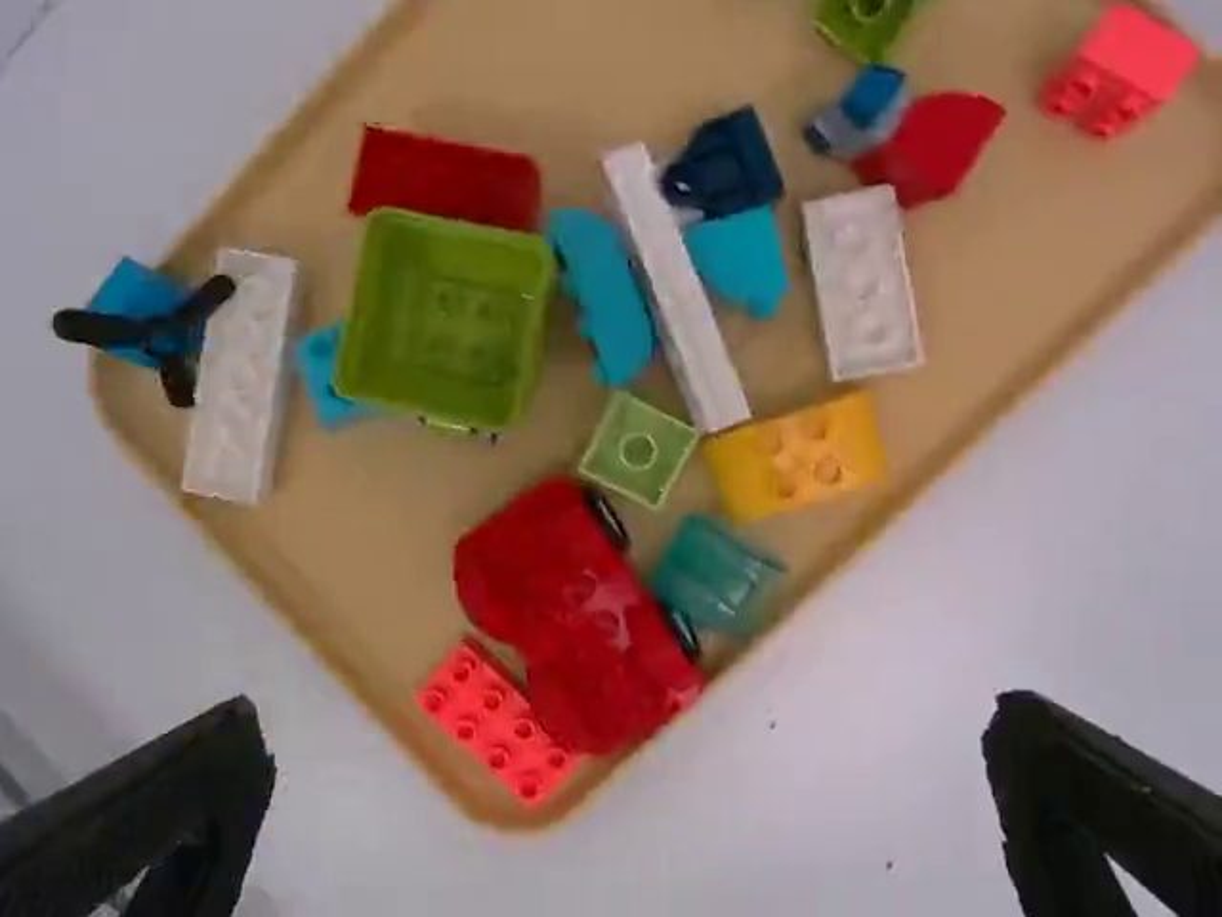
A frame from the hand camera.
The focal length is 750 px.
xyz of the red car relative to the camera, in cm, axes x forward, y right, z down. [26.3, -1.8, 5.1]
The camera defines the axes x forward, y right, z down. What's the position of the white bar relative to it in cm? [24.0, 1.6, -5.7]
